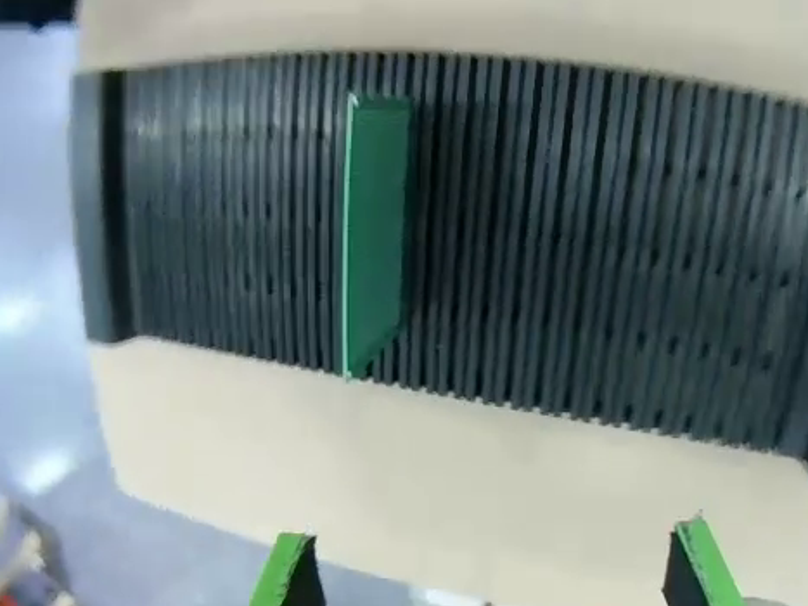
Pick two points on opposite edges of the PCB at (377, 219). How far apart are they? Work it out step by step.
True span: about 12.5 cm
Opposite edges: (370, 369), (383, 95)
Span in pixels = sqrt((383 - 370)^2 + (369 - 95)^2) = 274 px
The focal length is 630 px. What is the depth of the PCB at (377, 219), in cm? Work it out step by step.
Depth = focal length * true span / span in pixels = 630 * 12.5 / 274 = 28.7 cm
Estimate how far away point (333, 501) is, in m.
0.400
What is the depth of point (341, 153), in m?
0.302
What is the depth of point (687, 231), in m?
0.276
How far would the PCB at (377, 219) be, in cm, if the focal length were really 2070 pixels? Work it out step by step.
Depth = focal length * true span / span in pixels = 2070 * 12.5 / 274 = 94.4 cm
